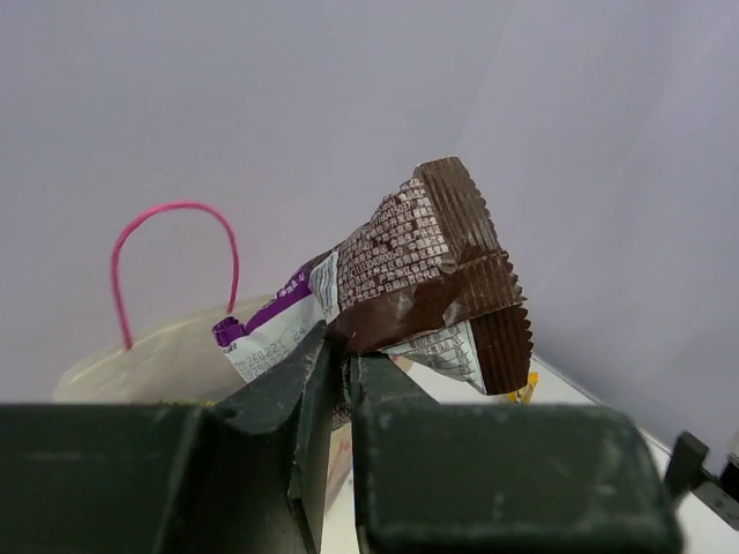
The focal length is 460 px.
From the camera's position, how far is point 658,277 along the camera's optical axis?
65.0 cm

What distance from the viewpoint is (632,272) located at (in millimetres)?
669

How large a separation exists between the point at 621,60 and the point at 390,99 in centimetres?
31.2

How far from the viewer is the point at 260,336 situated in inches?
5.93

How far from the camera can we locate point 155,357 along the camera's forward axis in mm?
327

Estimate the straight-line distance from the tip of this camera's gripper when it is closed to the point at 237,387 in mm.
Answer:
308

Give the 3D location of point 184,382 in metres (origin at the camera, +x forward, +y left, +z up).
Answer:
(0.366, 0.143, -0.082)

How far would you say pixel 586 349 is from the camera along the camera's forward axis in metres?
0.756

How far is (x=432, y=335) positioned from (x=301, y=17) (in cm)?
37.0

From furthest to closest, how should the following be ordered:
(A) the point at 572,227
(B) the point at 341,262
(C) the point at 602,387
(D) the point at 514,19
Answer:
(C) the point at 602,387 > (A) the point at 572,227 > (D) the point at 514,19 > (B) the point at 341,262

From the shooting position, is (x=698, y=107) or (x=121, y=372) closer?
(x=121, y=372)

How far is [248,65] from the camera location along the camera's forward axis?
1.218 ft

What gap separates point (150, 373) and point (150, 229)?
0.131 metres

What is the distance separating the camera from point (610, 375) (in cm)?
74.7

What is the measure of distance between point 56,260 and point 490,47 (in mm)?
622

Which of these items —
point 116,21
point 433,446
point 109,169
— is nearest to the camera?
point 433,446

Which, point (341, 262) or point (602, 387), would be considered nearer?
point (341, 262)

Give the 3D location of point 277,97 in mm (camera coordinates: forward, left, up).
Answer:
(413, 76, 168)

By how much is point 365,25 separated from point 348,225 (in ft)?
0.882

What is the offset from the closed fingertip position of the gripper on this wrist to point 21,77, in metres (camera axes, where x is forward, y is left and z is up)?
(0.110, 0.191, 0.134)

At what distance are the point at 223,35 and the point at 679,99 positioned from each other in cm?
55.2

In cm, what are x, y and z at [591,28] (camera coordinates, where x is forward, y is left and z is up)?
(58.9, -30.4, 33.3)

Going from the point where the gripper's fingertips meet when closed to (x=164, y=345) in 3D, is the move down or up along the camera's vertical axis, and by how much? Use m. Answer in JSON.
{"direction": "down", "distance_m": 0.030}

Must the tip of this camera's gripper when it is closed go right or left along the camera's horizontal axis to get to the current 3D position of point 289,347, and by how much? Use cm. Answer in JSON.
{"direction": "left", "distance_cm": 1.8}

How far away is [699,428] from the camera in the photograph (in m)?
0.693

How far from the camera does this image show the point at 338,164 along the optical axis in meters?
0.545

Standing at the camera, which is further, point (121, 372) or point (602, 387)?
point (602, 387)
